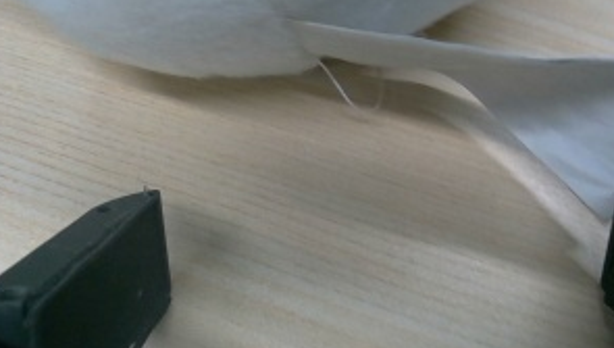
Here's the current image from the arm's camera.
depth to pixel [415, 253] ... 99 millimetres.
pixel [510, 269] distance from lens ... 96 millimetres.
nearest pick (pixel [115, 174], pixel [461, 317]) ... Pixel [461, 317].
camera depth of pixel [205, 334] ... 95 millimetres.
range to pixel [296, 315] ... 96 millimetres.
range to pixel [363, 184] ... 108 millimetres.
